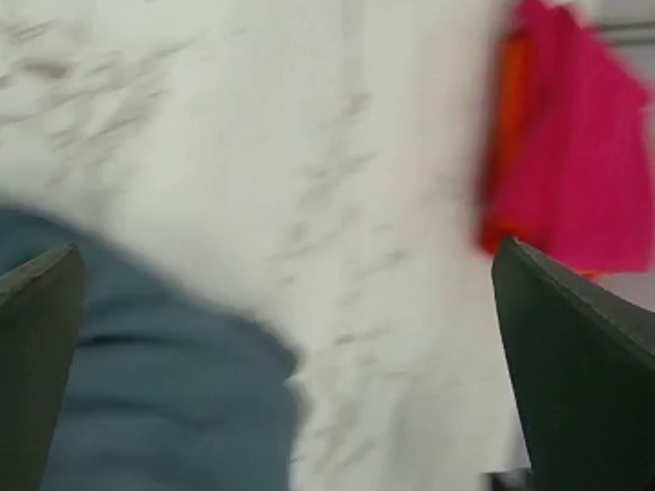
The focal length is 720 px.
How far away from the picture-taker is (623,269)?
0.68m

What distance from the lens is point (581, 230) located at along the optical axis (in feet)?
2.01

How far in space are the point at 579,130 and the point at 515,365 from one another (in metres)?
0.51

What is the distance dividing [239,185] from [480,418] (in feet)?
1.33

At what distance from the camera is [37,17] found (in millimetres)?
288

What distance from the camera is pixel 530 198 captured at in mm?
584

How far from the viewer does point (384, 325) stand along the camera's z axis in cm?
54.0

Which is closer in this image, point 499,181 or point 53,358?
point 53,358

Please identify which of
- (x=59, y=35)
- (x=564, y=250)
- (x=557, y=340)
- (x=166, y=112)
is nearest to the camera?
(x=557, y=340)

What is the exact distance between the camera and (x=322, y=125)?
451 millimetres

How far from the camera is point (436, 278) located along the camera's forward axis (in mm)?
599

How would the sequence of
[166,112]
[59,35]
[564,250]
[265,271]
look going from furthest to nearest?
[564,250], [265,271], [166,112], [59,35]

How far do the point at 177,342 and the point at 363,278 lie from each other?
193 millimetres

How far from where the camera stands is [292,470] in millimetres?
426

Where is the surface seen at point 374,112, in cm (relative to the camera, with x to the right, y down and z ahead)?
(3.3, -9.4, 49.8)

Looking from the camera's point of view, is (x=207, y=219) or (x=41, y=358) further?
(x=207, y=219)

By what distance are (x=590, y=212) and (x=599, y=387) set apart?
55.8 cm

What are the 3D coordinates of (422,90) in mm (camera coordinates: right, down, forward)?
(73, -120, 546)

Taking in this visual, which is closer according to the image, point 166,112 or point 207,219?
point 166,112

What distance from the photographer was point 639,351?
0.09m

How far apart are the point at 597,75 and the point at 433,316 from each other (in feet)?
0.84

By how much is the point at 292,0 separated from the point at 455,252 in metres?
0.28

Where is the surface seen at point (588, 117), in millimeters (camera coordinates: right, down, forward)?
(223, -110, 613)
